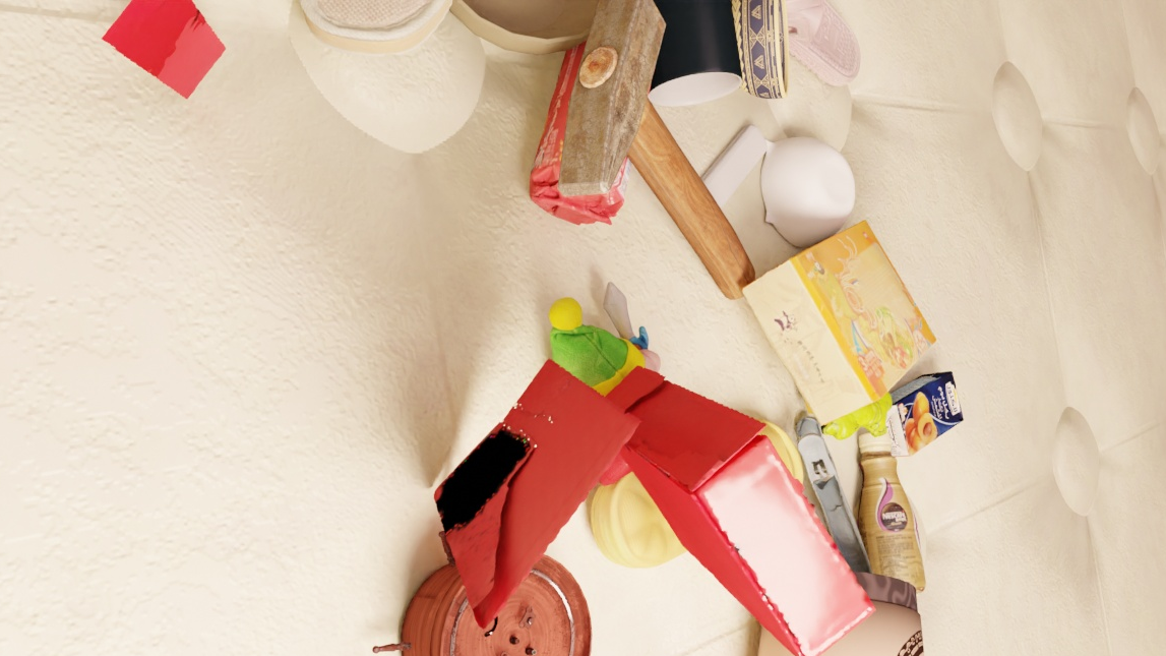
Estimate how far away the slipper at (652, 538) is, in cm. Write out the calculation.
Edge pixels: (593, 539), (800, 457)
Actual span across the view ~ 18.8 cm
Span in pixels = sqrt((800 - 593)**2 + (539 - 457)**2) = 223 px
Focal length ~ 930 px
Distance = focal length * actual span / span in pixels = 930 * 18.8 / 223 = 78.4 cm
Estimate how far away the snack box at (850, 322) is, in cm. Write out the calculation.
Edge pixels: (801, 251), (885, 395)
Actual span across the view ~ 15.8 cm
Span in pixels = sqrt((885 - 801)**2 + (395 - 251)**2) = 167 px
Distance = focal length * actual span / span in pixels = 930 * 15.8 / 167 = 88.0 cm
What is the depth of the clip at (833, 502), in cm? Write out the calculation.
Edge pixels: (799, 413), (858, 573)
Actual span across the view ~ 16.0 cm
Span in pixels = sqrt((858 - 799)**2 + (573 - 413)**2) = 171 px
Distance = focal length * actual span / span in pixels = 930 * 16.0 / 171 = 87.0 cm
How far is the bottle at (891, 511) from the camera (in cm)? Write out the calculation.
Edge pixels: (870, 434), (897, 579)
Actual span across the view ~ 15.2 cm
Span in pixels = sqrt((897 - 870)**2 + (579 - 434)**2) = 147 px
Distance = focal length * actual span / span in pixels = 930 * 15.2 / 147 = 96.2 cm
